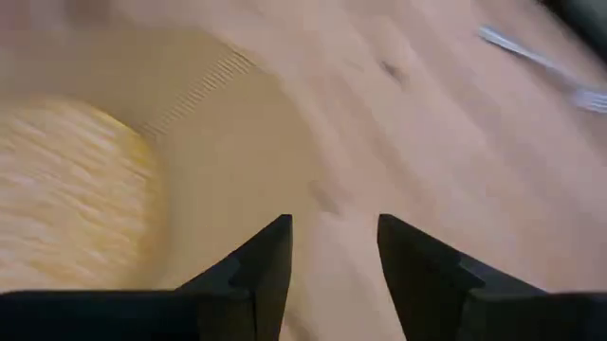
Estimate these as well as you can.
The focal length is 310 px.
In the gripper's forward direction, the gap from the tips to the silver fork measures 23.8 centimetres.
The gripper is lined up with the silver fork once it moves 29.3 centimetres right and 1.6 centimetres up.
